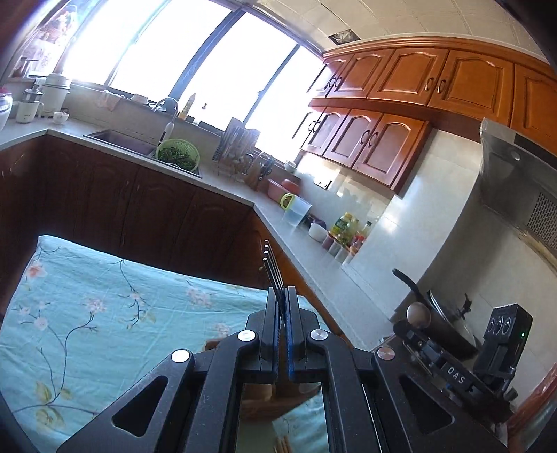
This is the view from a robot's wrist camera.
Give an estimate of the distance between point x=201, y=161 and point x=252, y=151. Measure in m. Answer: 0.404 m.
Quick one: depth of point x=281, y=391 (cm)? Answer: 22.3 cm.
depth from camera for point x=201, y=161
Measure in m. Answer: 1.482 m.
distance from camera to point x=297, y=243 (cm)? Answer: 103.1 cm.
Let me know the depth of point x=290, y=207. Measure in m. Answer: 1.274 m.
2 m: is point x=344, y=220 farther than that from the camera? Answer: No.
